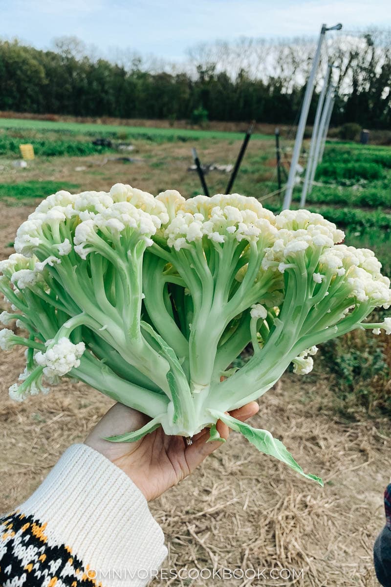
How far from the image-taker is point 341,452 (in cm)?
266

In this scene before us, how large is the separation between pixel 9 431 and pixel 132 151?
15.3ft

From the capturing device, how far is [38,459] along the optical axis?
2533 mm

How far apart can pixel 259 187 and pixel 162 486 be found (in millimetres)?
8723

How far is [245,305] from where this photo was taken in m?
1.12

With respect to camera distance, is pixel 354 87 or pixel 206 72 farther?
pixel 354 87

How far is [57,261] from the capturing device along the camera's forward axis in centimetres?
99

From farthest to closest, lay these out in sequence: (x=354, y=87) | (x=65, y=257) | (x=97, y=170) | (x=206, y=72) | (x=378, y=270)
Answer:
1. (x=354, y=87)
2. (x=206, y=72)
3. (x=97, y=170)
4. (x=378, y=270)
5. (x=65, y=257)

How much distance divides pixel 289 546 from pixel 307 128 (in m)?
15.1

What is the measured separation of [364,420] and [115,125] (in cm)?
516

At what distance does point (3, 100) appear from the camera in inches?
197

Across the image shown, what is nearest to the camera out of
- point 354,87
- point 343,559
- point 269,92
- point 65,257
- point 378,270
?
point 65,257

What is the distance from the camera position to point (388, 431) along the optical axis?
2.87 meters

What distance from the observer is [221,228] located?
3.52ft

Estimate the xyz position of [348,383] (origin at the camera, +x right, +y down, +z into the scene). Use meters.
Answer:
(1.17, 0.69, 3.17)

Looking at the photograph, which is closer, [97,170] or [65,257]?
[65,257]

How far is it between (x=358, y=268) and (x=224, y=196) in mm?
413

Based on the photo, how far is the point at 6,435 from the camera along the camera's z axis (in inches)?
106

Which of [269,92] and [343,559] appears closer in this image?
[343,559]

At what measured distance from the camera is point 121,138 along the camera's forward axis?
242 inches

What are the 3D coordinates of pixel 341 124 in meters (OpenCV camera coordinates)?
(6.05, -6.95, 17.08)

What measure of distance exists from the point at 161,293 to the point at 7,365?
2.65 meters

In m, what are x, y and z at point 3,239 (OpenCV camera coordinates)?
(-2.36, -0.66, 5.08)
